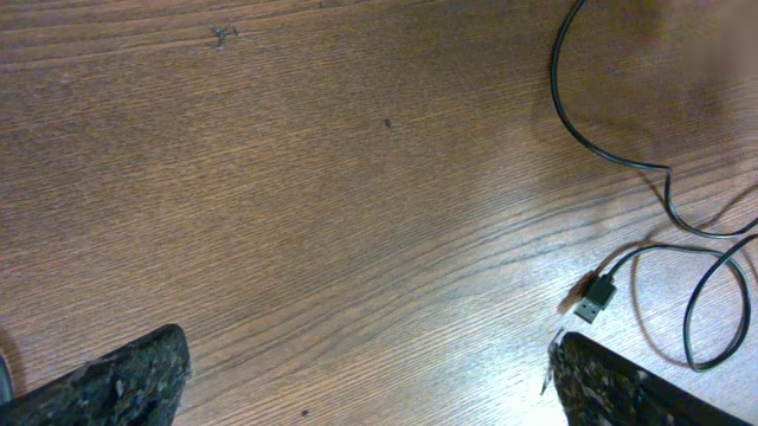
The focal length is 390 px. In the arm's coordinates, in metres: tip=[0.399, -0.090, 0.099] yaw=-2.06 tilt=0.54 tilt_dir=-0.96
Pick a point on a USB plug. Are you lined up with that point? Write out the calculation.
USB plug: pixel (595, 297)
Where the gripper would land: (321, 282)
Gap right in the image ≈ 0.171 m
Gap up in the image ≈ -0.014 m
Image right, in the arm's axes = (cos(yaw), sin(yaw)) = (cos(-2.06), sin(-2.06)) = (-0.470, -0.883)
Image up, in the arm's axes = (-sin(yaw), cos(yaw)) = (0.883, -0.470)
Move = gap right · image right + gap up · image up = 0.171 · (-0.470, -0.883) + (-0.014) · (0.883, -0.470) = (-0.093, -0.144) m
Target = tip + move = (0.399, -0.090) + (-0.093, -0.144) = (0.306, -0.234) m
Length of the move = √((-0.093)² + (-0.144)²) = 0.171 m
Lined up (within 0.02 m)? 0.171 ≥ 0.02, so no
